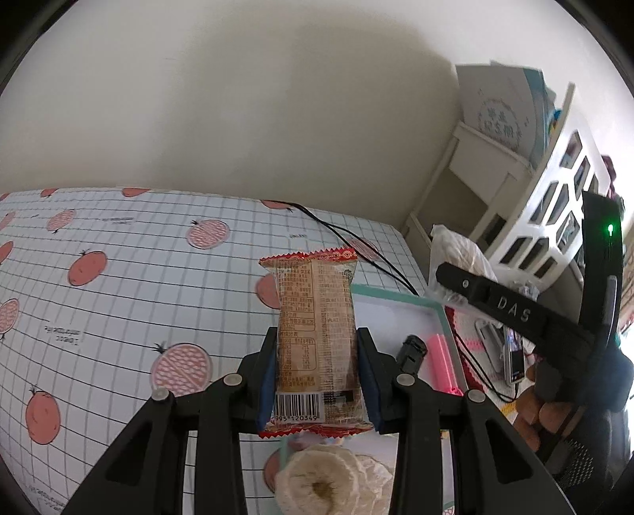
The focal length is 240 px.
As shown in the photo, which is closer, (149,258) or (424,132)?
(149,258)

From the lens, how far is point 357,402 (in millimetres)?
94

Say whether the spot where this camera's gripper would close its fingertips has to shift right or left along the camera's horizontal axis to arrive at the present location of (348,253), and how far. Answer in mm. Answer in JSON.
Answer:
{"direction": "right", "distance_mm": 19}

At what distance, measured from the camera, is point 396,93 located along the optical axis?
1.222 feet

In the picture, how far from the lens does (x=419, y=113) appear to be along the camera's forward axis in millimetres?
403

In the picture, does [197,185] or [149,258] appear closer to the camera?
[149,258]

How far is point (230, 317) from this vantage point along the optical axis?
26.3cm

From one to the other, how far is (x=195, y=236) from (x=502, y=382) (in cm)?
58.2

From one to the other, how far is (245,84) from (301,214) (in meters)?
0.281

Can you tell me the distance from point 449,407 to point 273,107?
1.631 ft

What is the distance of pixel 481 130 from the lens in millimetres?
346

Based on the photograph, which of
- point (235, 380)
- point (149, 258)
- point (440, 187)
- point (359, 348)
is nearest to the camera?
point (235, 380)

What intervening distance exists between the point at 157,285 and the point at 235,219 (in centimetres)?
17.5

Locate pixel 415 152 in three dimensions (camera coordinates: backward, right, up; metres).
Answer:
(-0.472, 0.225, 0.273)

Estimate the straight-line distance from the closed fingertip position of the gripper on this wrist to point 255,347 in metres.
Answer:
0.143

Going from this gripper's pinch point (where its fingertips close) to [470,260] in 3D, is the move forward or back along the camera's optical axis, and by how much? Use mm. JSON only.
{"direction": "forward", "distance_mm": 46}

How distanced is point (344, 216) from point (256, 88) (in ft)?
1.031

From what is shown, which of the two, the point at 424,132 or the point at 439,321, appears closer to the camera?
the point at 439,321

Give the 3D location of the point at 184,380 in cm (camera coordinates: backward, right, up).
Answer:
(-19.8, -12.9, -10.6)

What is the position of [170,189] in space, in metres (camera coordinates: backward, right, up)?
(-0.459, -0.331, 0.190)

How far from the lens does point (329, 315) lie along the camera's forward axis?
11.1cm

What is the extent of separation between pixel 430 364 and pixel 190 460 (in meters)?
0.307

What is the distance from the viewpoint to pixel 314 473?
0.142m

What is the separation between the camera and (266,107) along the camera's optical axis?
379 millimetres

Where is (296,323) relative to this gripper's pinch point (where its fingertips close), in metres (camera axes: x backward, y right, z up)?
(0.022, -0.009, 0.012)

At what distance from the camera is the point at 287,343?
10.4 centimetres

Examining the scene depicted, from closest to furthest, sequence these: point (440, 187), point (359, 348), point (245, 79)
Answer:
point (359, 348), point (245, 79), point (440, 187)
